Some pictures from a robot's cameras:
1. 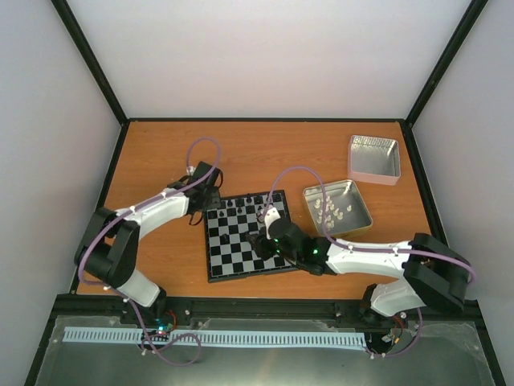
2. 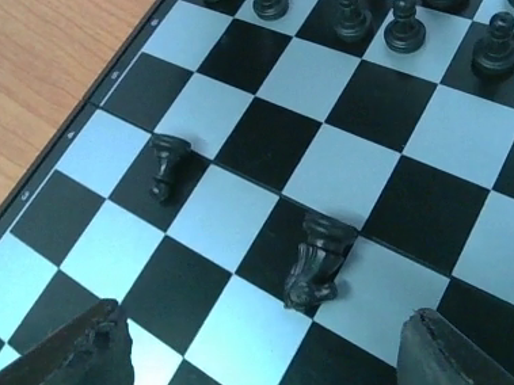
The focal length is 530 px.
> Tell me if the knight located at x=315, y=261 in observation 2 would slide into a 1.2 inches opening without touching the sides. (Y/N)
Y
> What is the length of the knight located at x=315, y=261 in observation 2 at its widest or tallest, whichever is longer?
1.2 inches
